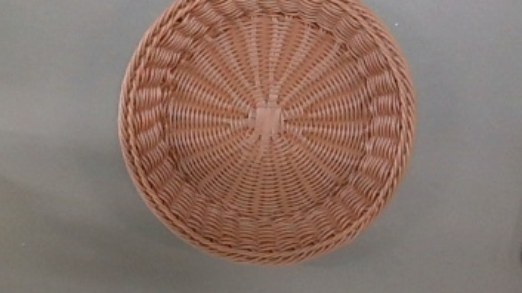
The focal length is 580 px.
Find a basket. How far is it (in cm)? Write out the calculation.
Pixel: (266, 125)
Opposite edges: (120, 117), (414, 117)
Size in the image = 414 - 120 = 294 px
True size: about 29.0 cm
Distance = focal length * true size / size in the image = 580 * 29.0 / 294 = 57.2 cm
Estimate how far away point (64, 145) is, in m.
0.635
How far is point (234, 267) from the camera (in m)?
0.652
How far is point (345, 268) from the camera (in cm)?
64.7
